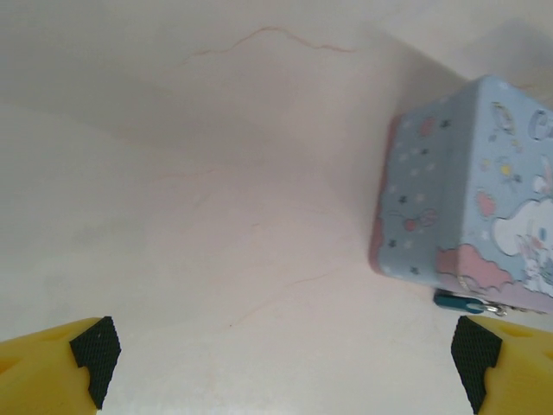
Camera distance of the padlock near (457, 302)? Give it in cm. Leave out the unit.
25.2

For this photo, is the tin box near (467, 199) or the spot at pixel (310, 392) closer to the camera?
tin box near (467, 199)

Checking: how far is the spot at pixel (126, 112) from my camera right now? Give it in cm. Leave out the unit.
18.2

Give the depth of the spot at pixel (484, 122) relative to the camera. Give it in cm. Leave out the unit.
19.1

How much is the distance from the padlock near (457, 302) to the tin box near (467, 199)? Give it in cm. Leave out the unit.
10.8

For this image, determine the depth of the spot at pixel (205, 325). Give it in cm. Leave out the unit.
19.2

What distance is the spot at pixel (483, 233) from the camera at? Give it in cm. Leave out the unit.
18.5

